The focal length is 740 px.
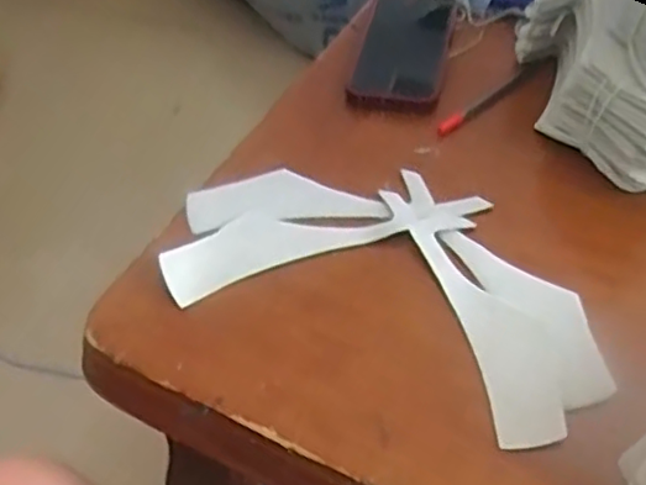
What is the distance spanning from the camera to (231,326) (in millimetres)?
484

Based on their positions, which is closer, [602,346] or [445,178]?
[602,346]

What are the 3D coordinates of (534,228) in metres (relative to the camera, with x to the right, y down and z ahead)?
(0.157, -0.010, 0.550)

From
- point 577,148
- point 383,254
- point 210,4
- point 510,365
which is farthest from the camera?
point 210,4

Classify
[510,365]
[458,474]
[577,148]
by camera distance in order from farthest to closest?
1. [577,148]
2. [510,365]
3. [458,474]

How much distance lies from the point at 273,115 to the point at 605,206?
277 mm

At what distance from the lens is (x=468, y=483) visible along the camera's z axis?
0.412m

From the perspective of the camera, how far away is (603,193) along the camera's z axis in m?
0.574

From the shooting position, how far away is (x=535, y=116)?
61.9 cm

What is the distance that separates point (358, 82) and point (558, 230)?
0.676 feet

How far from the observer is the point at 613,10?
559mm

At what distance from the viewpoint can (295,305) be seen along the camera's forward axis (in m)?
0.491

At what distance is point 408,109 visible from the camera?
0.623 m

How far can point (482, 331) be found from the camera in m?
0.476

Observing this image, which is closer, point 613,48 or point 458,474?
point 458,474

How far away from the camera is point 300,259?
0.519 meters

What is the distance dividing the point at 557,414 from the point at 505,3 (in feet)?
1.419

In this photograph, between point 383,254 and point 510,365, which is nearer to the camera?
point 510,365

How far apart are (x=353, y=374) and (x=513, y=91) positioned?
0.313 meters

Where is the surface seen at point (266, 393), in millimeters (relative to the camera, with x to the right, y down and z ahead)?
(-35, 93, 453)

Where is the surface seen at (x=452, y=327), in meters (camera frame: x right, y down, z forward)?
(0.084, 0.055, 0.479)

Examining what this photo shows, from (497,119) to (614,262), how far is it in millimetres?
159

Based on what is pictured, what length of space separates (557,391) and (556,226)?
0.154 m
